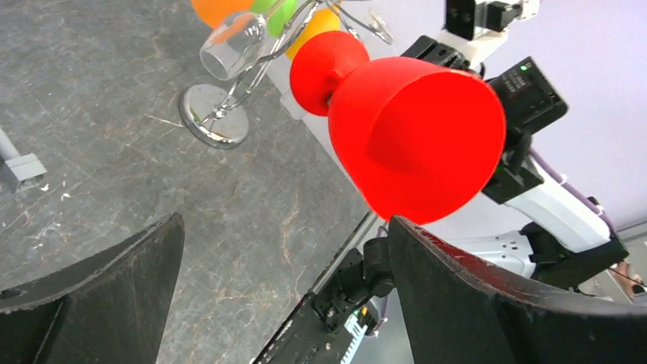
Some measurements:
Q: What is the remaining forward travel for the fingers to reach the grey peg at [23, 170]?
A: 19.4 centimeters.
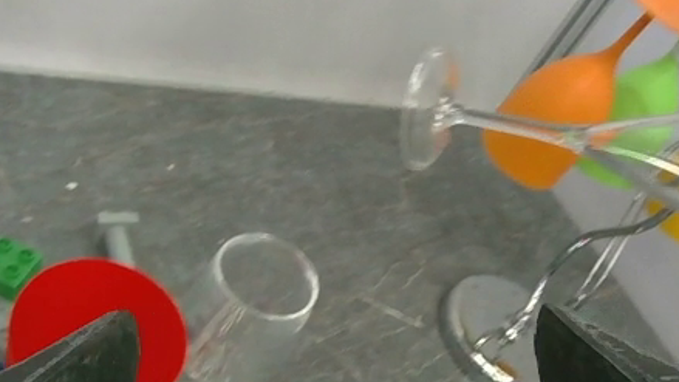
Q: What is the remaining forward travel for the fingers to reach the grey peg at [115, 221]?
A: 26.9 centimeters.
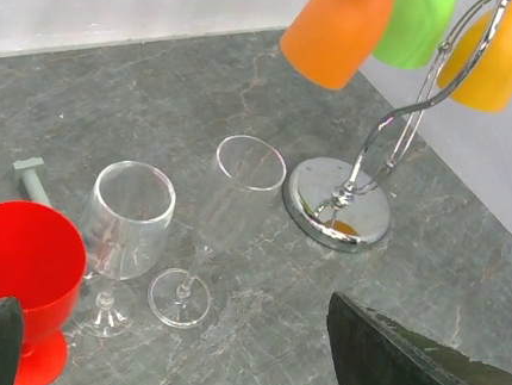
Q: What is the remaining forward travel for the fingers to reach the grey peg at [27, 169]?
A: 32.9 centimeters.
